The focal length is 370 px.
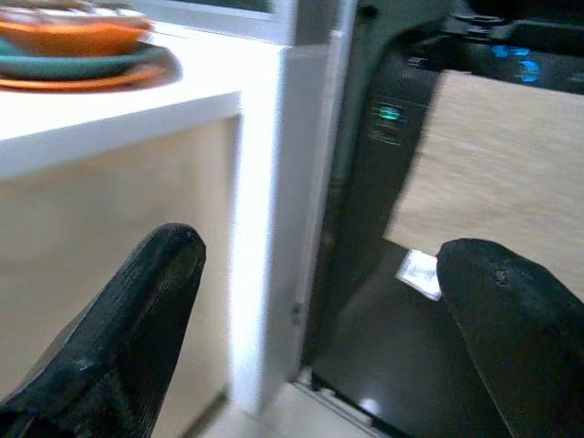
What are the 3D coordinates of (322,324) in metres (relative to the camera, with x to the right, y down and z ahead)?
(0.066, 0.238, 0.801)

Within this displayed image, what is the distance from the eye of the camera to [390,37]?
1.713ft

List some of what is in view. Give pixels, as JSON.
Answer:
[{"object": "tall dark appliance", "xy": [380, 173]}]

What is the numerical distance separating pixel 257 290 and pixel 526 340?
59.3cm

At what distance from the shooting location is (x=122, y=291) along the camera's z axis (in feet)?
0.22

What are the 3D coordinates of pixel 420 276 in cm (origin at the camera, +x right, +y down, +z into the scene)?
(19.9, 9.7, 57.5)

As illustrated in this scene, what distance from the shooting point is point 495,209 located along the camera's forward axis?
0.47m

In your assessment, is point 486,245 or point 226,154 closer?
point 486,245

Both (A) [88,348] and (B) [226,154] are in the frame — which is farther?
(B) [226,154]

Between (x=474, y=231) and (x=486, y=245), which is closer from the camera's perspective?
(x=486, y=245)

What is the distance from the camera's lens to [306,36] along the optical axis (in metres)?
0.46

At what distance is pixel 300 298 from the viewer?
73.7 centimetres

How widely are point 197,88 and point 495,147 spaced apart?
0.37 metres

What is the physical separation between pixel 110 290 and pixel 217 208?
480 mm

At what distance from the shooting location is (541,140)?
0.42 m

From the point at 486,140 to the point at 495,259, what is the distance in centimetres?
43.4

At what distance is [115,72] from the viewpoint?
0.38m

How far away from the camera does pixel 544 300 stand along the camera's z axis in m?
0.07
